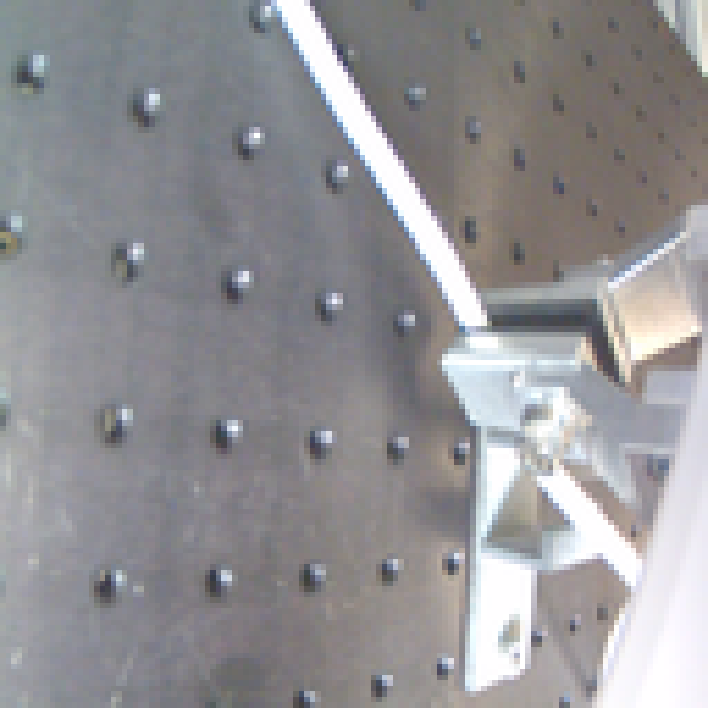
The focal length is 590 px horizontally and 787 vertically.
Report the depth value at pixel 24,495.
9.6 centimetres
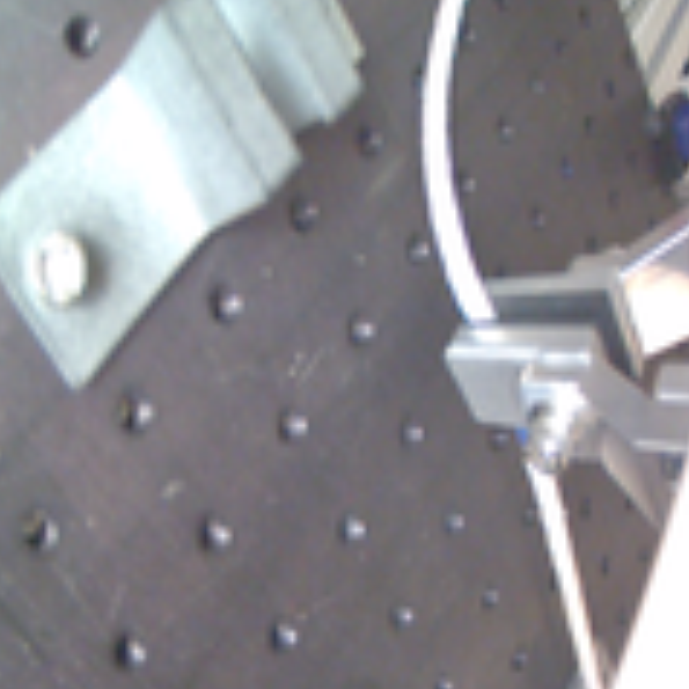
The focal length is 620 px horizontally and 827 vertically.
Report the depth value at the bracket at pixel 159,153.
10.4 centimetres
